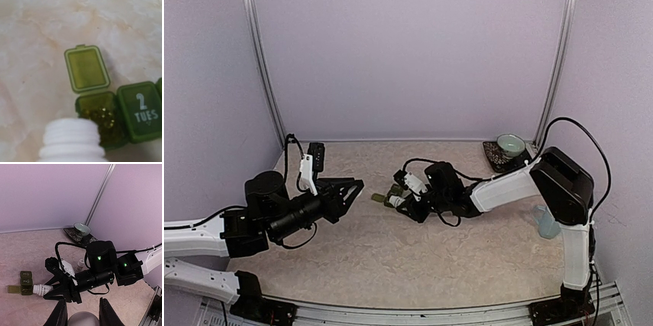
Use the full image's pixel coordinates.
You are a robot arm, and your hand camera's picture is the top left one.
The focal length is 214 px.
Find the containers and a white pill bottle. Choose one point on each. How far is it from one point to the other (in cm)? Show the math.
Containers: at (137, 111), depth ≈ 13.5 cm
White pill bottle: at (72, 157), depth ≈ 7.7 cm
Offset across the image ≈ 4.5 cm
Depth offset = 13.5 - 7.7 = 5.8 cm
Distance = √(offset across the image² + depth offset²) = √(4.5² + 5.8²) = 7.3 cm
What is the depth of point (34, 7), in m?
0.232
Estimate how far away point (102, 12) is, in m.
0.220
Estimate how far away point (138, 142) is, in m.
0.129
